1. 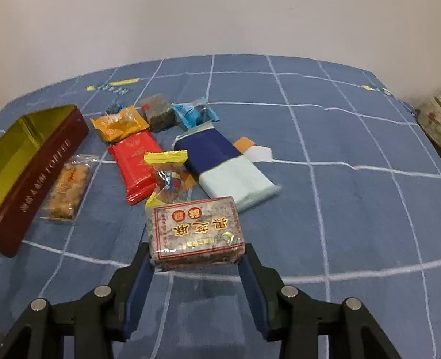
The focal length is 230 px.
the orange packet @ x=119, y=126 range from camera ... 0.275 m
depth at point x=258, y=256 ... 0.173 m
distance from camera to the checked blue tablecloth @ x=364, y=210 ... 0.195 m
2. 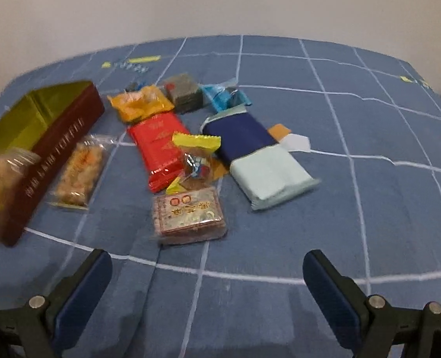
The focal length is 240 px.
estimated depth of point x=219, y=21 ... 0.447 m
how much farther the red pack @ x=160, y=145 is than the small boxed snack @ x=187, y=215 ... 0.063 m
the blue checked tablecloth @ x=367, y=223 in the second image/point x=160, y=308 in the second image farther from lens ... the blue checked tablecloth @ x=367, y=223 in the second image
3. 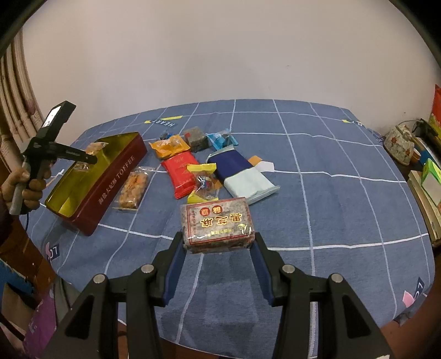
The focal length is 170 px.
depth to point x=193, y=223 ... 0.112 m
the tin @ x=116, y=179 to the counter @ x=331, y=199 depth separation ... 0.069 m
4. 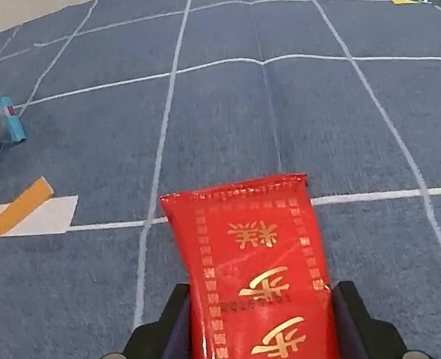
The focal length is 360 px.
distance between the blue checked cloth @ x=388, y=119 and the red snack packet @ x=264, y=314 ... 0.133 m
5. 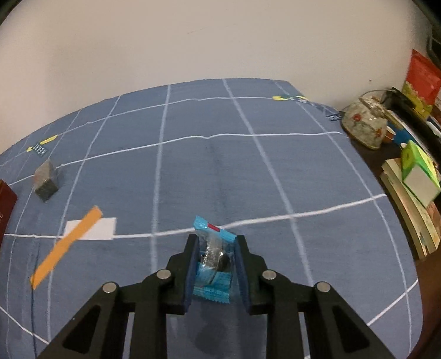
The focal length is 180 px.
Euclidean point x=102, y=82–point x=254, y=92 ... 0.365 m
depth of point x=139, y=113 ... 0.291 m
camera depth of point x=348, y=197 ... 0.169 m
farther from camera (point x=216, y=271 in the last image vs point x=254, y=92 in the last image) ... point x=254, y=92 in the last image
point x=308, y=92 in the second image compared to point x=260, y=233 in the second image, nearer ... point x=260, y=233 in the second image
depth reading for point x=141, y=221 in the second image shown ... 0.189 m
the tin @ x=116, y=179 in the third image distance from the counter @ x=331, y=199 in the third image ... 0.361 m
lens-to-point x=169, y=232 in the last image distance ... 0.146 m
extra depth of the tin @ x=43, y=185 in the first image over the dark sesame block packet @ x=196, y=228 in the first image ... 0.109 m
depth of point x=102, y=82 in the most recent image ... 0.328 m
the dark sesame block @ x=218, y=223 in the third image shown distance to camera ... 0.111 m
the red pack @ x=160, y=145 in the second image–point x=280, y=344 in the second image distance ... 0.199 m
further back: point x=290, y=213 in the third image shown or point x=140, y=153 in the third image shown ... point x=140, y=153 in the third image shown
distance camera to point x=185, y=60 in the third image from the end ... 0.428 m
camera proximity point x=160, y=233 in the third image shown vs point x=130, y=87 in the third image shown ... point x=160, y=233 in the third image shown
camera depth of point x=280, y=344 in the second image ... 0.124 m
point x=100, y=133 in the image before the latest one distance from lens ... 0.212 m
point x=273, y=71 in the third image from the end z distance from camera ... 0.414 m
